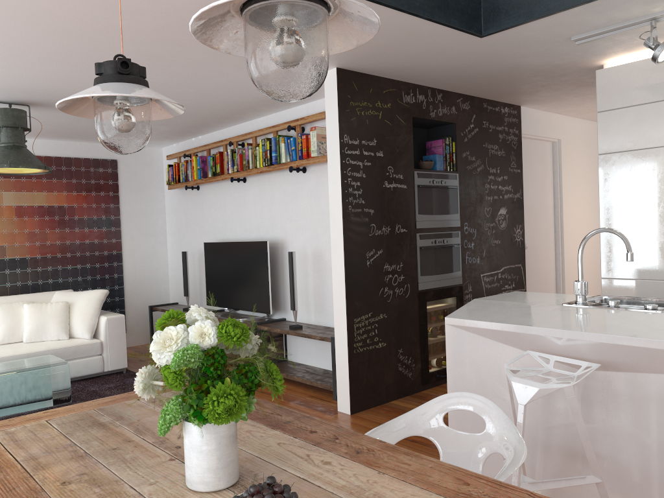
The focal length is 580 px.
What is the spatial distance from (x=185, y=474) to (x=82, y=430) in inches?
25.1

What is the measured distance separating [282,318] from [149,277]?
255cm

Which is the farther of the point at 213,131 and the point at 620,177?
the point at 213,131

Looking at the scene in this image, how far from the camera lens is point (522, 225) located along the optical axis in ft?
18.8

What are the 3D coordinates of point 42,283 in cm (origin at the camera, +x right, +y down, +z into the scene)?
(-327, 39, 649)

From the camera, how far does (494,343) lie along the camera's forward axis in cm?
283

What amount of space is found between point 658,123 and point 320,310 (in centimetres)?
303

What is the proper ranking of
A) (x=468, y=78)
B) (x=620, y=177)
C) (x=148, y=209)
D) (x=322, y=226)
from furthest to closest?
1. (x=148, y=209)
2. (x=322, y=226)
3. (x=468, y=78)
4. (x=620, y=177)

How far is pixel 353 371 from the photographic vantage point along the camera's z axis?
4.20 metres

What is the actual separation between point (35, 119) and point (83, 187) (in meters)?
1.46

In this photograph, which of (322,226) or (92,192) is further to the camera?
(92,192)

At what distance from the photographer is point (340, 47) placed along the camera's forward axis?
127 centimetres

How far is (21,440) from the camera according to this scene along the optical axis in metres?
1.79

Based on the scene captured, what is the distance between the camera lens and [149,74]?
4.10 m

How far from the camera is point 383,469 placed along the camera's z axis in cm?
146

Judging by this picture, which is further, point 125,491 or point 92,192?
point 92,192

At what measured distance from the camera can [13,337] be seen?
5363mm

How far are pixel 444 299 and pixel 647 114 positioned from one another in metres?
2.05

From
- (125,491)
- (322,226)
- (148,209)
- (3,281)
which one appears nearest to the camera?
(125,491)

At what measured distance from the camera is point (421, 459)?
4.98 ft

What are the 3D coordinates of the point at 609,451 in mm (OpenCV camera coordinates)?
(1201, 876, 2485)

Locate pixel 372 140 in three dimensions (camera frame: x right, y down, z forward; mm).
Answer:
(306, -819, 4335)

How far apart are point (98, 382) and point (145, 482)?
14.2ft
